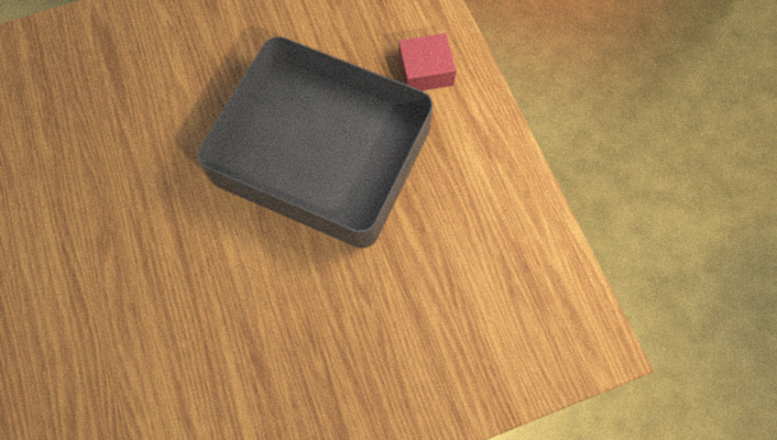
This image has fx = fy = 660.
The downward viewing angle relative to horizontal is 69°.
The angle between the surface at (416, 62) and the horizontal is 0°.
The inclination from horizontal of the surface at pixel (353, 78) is 90°.
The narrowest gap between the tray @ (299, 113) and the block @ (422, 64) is 2.1 cm.
